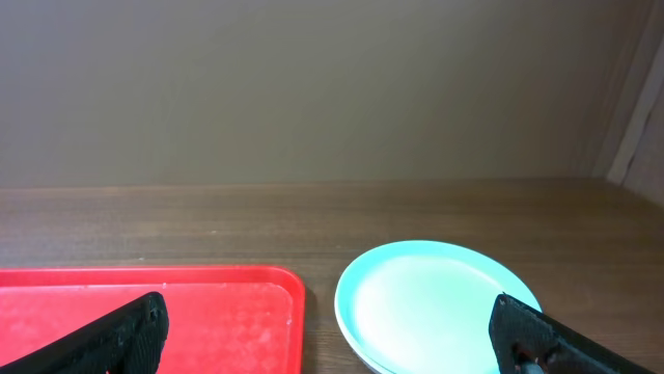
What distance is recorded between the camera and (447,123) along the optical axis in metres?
0.599

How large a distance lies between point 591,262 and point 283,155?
1.568 feet

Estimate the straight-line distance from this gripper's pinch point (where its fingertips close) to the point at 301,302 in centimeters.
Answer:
25.1

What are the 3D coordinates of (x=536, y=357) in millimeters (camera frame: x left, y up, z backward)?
(-47, -39, -75)

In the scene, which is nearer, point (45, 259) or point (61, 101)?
point (45, 259)

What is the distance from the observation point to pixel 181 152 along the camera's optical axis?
24.12 inches

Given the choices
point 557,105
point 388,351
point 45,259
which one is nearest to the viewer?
point 388,351

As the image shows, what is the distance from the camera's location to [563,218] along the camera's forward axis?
0.497m

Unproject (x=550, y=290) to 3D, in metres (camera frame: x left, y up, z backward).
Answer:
(-0.240, -0.113, -0.361)

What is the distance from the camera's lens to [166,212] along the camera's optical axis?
1.751 feet

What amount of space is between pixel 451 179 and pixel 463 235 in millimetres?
199

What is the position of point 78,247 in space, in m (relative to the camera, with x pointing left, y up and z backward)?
(0.337, -0.083, -0.448)

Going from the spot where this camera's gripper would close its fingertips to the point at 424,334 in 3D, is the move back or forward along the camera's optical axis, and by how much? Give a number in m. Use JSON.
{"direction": "forward", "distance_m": 0.213}

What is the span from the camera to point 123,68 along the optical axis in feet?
1.812

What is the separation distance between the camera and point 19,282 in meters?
0.375

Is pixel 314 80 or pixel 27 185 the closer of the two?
pixel 314 80

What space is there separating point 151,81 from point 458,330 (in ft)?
1.894

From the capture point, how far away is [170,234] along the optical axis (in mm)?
476

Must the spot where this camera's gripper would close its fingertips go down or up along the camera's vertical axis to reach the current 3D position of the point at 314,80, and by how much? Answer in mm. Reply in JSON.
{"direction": "up", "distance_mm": 212}

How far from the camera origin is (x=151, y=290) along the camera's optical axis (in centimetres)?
36.7

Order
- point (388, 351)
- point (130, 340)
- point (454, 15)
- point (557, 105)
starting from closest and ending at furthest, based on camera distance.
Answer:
1. point (130, 340)
2. point (388, 351)
3. point (454, 15)
4. point (557, 105)

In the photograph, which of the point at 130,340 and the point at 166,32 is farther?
the point at 166,32

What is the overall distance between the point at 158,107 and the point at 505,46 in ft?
1.953

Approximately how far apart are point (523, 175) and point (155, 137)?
689 millimetres

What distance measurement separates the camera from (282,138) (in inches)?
23.86

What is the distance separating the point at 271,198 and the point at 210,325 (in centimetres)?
27.6

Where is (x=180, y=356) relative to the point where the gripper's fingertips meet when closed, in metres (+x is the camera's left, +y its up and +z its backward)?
(0.129, -0.114, -0.196)
